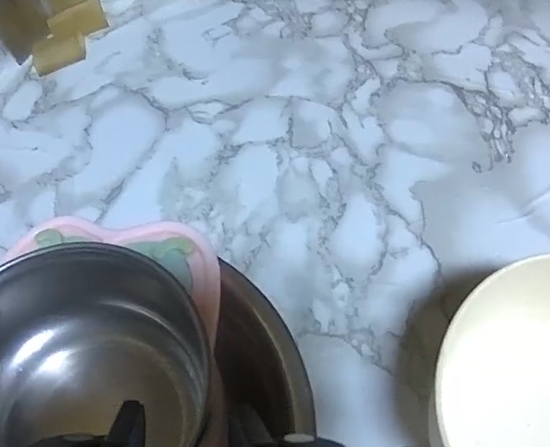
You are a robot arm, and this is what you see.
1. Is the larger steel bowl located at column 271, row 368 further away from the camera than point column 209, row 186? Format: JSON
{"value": false}
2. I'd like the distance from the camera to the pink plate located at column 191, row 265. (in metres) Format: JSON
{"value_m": 0.183}
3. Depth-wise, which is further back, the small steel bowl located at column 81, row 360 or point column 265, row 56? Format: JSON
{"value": "point column 265, row 56"}
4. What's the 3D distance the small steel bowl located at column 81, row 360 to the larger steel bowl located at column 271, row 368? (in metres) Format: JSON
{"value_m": 0.071}
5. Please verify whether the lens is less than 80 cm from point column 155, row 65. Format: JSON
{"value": true}
